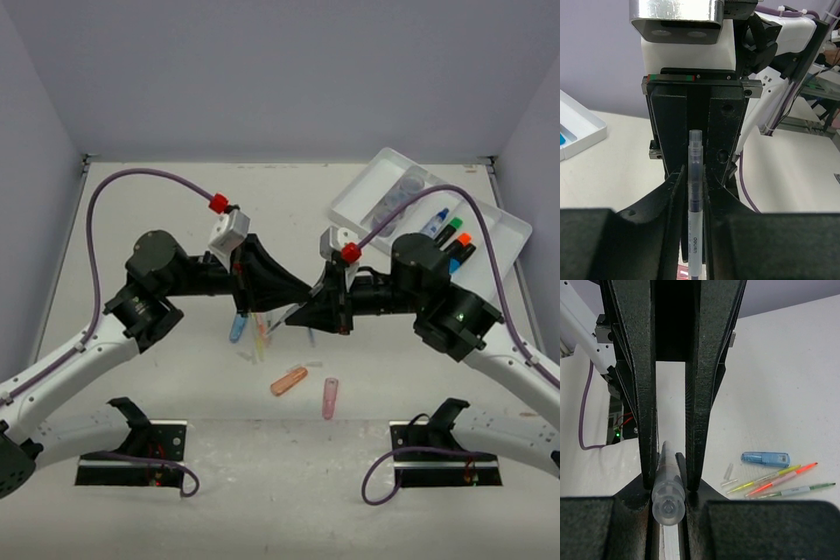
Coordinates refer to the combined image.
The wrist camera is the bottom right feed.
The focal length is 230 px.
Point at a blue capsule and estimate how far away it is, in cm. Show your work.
Location: (766, 457)
Endpoints: (741, 457), (789, 461)
Size in pixels = sqrt((789 - 741)^2 + (461 - 457)^2) = 48 px
Real size: about 8.7 cm
Distance = focal length * real size / size in pixels = 230 * 8.7 / 48 = 41.7 cm
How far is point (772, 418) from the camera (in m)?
0.482
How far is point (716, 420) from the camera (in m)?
0.509
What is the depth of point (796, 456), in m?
0.430
